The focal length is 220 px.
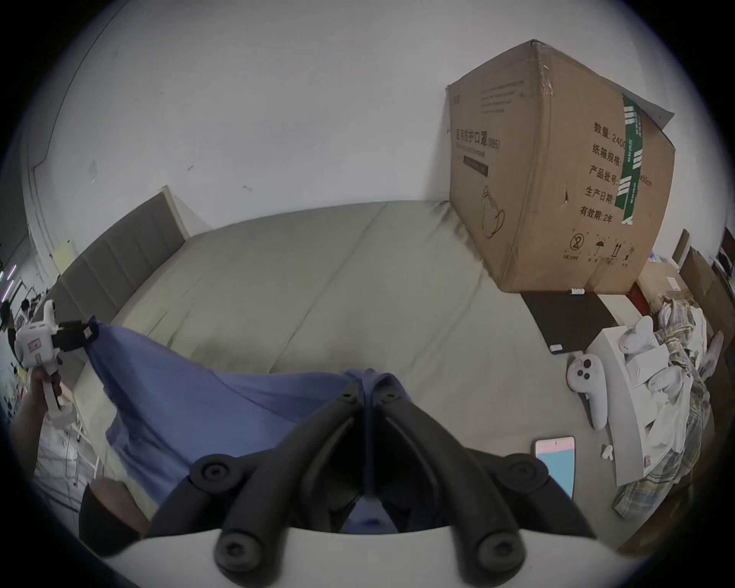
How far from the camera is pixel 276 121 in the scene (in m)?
0.67

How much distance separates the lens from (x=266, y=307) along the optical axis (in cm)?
45.4

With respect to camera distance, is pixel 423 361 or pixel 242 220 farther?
pixel 242 220

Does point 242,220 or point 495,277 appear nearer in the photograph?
point 495,277

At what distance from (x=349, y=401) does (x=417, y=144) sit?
929mm

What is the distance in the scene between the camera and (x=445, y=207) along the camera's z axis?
783 millimetres

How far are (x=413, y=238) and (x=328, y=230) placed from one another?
292 mm

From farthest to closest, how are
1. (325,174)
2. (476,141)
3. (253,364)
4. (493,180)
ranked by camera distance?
(325,174), (476,141), (493,180), (253,364)

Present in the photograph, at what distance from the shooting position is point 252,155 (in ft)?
2.52

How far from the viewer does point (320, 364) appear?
1.102 feet

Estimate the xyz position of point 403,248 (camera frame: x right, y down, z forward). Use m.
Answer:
(0.096, -0.123, 0.570)

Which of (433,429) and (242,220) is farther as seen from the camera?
(242,220)

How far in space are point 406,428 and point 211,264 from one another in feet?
2.82

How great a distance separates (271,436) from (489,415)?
0.998 ft

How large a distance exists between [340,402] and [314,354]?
0.914 feet

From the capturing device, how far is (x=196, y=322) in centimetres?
44.0

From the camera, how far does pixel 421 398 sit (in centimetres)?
27.8

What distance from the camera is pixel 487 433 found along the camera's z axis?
0.730ft

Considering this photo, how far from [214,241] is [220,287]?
0.48m

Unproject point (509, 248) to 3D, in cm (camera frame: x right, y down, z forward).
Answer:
(29.0, -9.3, 37.6)

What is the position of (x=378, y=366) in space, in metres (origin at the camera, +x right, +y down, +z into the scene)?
(0.017, 0.111, 0.324)

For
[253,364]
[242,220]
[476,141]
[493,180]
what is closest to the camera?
[253,364]

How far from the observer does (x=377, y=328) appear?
380 millimetres
